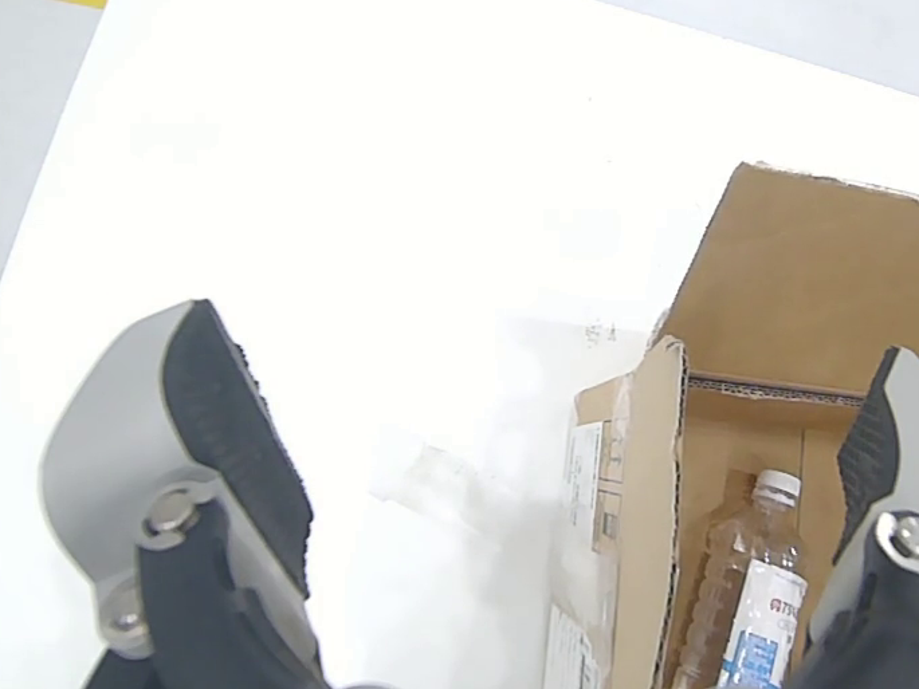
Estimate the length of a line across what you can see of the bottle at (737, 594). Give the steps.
Actual size ≈ 6.4 cm
Endpoints: (700, 585), (798, 609)
Apparent size = √((798 - 700)² + (609 - 585)²) = 101 px
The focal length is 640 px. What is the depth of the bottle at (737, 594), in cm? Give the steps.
Distance from the camera = focal length × actual size / apparent size = 640 × 6.4 / 101 = 40.6 cm
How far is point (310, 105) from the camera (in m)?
0.473
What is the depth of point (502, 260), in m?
0.481
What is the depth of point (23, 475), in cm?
39.4
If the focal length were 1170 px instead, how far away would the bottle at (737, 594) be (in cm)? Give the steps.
Distance from the camera = focal length × actual size / apparent size = 1170 × 6.4 / 101 = 74.1 cm
